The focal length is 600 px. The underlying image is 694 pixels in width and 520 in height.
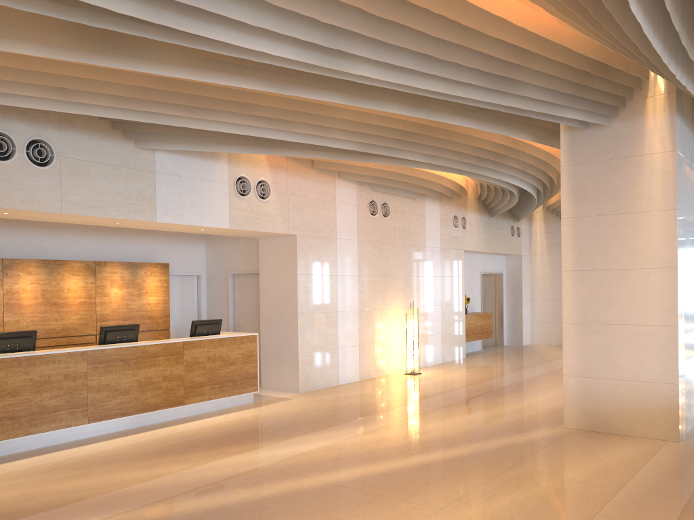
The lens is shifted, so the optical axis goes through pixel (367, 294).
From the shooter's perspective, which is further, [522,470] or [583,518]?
[522,470]

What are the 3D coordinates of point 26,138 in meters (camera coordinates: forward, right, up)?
(6.48, -3.68, 1.69)

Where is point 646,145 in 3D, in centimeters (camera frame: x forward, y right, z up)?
(659, 305, 164)

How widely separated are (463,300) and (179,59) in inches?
407

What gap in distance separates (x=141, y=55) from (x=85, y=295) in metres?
5.44

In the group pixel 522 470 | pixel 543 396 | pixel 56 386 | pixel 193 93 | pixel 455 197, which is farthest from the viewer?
pixel 455 197

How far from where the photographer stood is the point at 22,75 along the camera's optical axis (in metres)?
5.58

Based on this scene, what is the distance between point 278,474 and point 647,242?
4.61m

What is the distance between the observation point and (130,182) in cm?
745

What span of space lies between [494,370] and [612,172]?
612cm

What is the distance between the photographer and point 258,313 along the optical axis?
1083cm

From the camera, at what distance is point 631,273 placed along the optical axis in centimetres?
670

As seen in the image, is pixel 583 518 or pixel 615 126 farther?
pixel 615 126

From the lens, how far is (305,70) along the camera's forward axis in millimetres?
4958

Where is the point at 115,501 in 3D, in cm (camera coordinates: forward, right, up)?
(489, -205, -168)

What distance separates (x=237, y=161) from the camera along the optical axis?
8827 millimetres

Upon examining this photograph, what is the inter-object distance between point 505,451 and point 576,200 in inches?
119

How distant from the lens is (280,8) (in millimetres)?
4409

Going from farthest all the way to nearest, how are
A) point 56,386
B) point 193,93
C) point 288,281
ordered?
point 288,281
point 56,386
point 193,93

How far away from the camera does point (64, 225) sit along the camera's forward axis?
9396 mm

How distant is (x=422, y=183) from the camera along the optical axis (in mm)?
12072

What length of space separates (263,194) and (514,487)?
611cm

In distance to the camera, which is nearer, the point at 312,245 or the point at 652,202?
the point at 652,202
